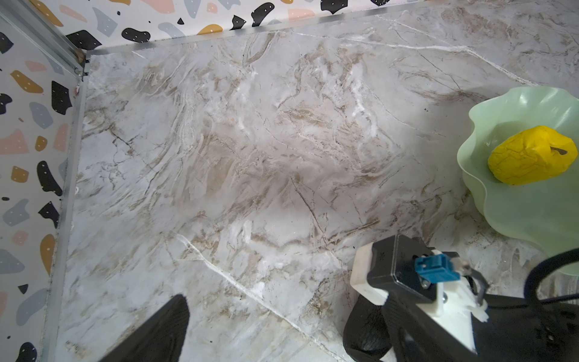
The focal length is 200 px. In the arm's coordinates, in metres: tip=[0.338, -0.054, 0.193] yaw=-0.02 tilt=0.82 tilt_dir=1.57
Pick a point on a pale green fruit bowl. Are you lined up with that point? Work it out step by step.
Pale green fruit bowl: at (513, 219)
Where the gripper would land, going straight down: (286, 279)
Gap right in the image ≈ 0.317 m
Gap up in the image ≈ 0.071 m
Image right, in the arm's axes = (cos(yaw), sin(yaw)) = (cos(-0.02), sin(-0.02)) = (1.000, -0.020)
Image up, in the arm's axes = (-sin(yaw), cos(yaw)) = (0.020, 1.000)
Move = gap right · image right + gap up · image up = 0.317 · (1.000, -0.020) + 0.071 · (0.020, 1.000) = (0.318, 0.065) m
New position = tip + move = (0.338, -0.054) + (0.318, 0.065) = (0.656, 0.011) m
Distance to move = √(0.318² + 0.065²) = 0.325 m
Lined up (within 0.02 m)? 0.325 ≥ 0.02, so no
